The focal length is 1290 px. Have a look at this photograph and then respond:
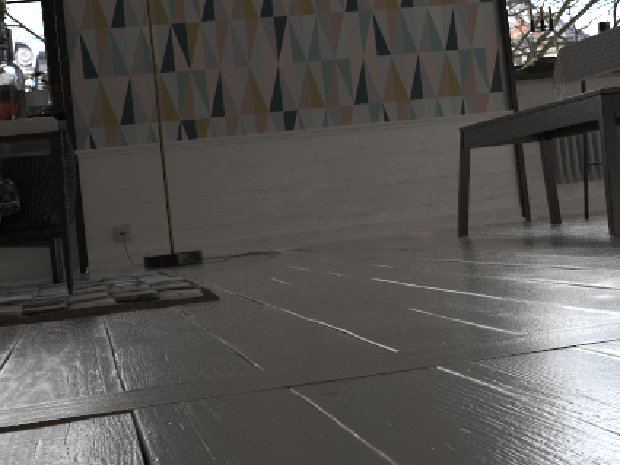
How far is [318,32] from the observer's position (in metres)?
6.69

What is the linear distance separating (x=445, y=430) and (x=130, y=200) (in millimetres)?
5616

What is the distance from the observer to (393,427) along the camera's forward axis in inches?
41.0

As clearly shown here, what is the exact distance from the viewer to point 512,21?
39221 millimetres

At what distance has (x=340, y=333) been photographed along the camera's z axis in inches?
72.7

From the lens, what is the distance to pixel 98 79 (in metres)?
6.50

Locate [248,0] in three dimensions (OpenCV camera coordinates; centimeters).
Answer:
(-31, -119, 662)

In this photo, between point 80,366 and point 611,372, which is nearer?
point 611,372

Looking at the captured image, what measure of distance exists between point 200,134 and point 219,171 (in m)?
0.21

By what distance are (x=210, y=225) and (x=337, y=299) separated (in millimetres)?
4148

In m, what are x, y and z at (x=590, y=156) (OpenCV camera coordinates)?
(1.57, -0.42, 7.14)

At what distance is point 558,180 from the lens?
7131 millimetres

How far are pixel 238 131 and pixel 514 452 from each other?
228 inches

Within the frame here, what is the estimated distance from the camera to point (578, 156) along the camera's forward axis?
720 cm

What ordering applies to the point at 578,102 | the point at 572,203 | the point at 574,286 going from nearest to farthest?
the point at 574,286 → the point at 578,102 → the point at 572,203

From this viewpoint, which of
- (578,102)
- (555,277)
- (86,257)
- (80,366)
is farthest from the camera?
(86,257)

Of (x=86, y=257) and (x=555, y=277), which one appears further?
(x=86, y=257)

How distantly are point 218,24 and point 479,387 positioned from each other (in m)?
5.57

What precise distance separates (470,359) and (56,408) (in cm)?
44

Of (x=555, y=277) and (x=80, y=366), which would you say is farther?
(x=555, y=277)

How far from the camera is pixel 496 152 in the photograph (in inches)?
270

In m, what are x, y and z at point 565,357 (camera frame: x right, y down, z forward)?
(0.26, 0.13, 1.32)

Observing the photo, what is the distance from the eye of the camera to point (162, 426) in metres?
1.18
